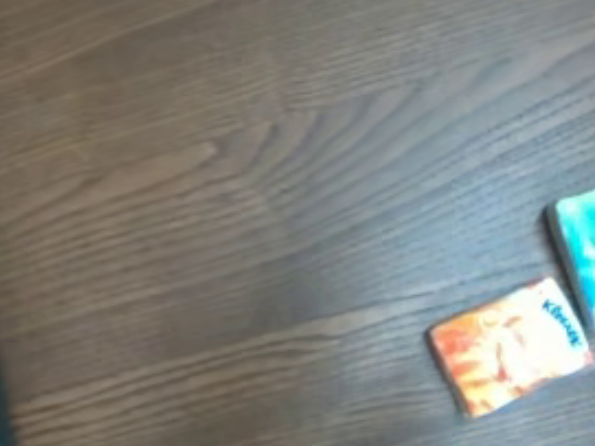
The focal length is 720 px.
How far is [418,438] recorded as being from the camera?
15.84 inches

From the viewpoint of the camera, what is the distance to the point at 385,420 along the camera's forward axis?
40.6cm

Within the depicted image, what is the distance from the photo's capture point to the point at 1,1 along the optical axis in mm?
477

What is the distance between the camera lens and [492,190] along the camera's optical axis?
418mm

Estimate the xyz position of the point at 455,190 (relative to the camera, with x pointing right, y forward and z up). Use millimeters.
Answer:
(94, 421, 20)

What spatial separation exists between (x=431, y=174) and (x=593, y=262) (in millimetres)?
104

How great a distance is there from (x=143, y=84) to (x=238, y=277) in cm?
13.9

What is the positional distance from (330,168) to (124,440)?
202 mm

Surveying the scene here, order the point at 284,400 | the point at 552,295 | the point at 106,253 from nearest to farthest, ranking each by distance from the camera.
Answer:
the point at 552,295 → the point at 284,400 → the point at 106,253

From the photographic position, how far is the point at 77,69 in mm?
463

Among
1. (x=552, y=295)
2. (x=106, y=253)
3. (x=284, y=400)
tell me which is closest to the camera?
(x=552, y=295)

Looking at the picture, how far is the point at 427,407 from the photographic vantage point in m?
0.404

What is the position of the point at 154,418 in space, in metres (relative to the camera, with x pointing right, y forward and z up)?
(-0.084, 0.422, -0.115)

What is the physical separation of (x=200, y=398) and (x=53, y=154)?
17.9 cm

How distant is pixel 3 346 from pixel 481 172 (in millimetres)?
309

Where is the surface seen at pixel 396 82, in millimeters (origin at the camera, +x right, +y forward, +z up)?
(61, 435, 86)

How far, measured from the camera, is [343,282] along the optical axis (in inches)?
16.56

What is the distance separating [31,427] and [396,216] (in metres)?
0.251

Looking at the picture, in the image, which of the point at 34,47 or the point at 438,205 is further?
the point at 34,47

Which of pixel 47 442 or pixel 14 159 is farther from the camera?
pixel 14 159

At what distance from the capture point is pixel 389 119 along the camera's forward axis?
0.432m

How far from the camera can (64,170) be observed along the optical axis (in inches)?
17.84
